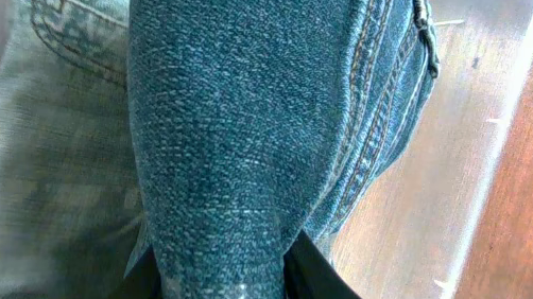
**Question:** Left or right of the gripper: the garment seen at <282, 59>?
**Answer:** Right

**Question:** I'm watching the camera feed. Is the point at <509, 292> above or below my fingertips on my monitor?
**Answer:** Below

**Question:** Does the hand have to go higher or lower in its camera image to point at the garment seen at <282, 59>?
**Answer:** Up

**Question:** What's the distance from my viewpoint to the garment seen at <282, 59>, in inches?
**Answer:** About 3.3 in

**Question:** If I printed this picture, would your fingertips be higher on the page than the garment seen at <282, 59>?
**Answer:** No

